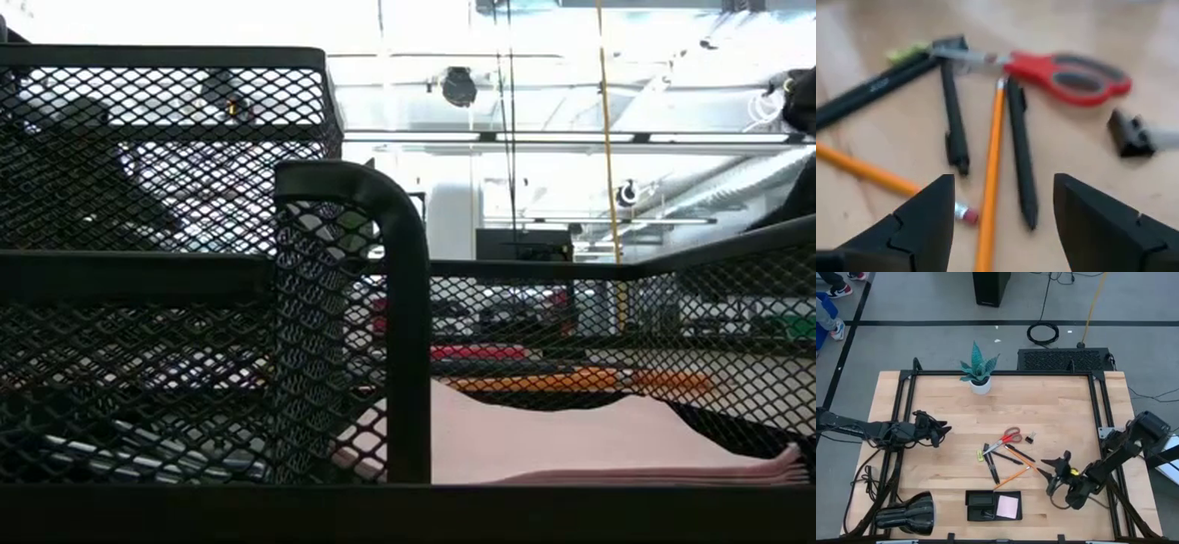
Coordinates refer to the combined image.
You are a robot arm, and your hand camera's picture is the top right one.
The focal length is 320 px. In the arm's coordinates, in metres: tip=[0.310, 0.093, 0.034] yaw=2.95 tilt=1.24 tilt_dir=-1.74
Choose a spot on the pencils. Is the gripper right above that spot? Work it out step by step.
Pencils: pixel (990, 189)
Spot straight below the gripper: (1004, 265)
Offset right in the image ≈ -0.004 m
Offset up in the image ≈ 0.042 m
Image right, in the arm's axes = (cos(yaw), sin(yaw)) = (cos(2.95), sin(2.95)) = (-0.982, 0.190)
Image up, in the arm's axes = (-sin(yaw), cos(yaw)) = (-0.190, -0.982)
Move = offset right × image right + offset up × image up = -0.004 × (-0.982, 0.190) + 0.042 × (-0.190, -0.982) = (-0.004, -0.042) m
Goal = tip + move = (0.310, 0.093) + (-0.004, -0.042) = (0.306, 0.051) m
Length of the move = √((-0.004)² + (-0.042)²) = 0.042 m
Lined up (within 0.02 m)? 0.042 ≥ 0.02, so no
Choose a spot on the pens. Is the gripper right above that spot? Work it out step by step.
Pens: pixel (953, 116)
Spot straight below the gripper: (1004, 265)
Offset right in the image ≈ -0.027 m
Offset up in the image ≈ 0.108 m
Image right, in the arm's axes = (cos(yaw), sin(yaw)) = (cos(2.95), sin(2.95)) = (-0.982, 0.190)
Image up, in the arm's axes = (-sin(yaw), cos(yaw)) = (-0.190, -0.982)
Move = offset right × image right + offset up × image up = -0.027 × (-0.982, 0.190) + 0.108 × (-0.190, -0.982) = (0.006, -0.111) m
Goal = tip + move = (0.310, 0.093) + (0.006, -0.111) = (0.316, -0.018) m
Length of the move = √(0.006² + (-0.111)²) = 0.111 m
Lined up (within 0.02 m)? 0.111 ≥ 0.02, so no
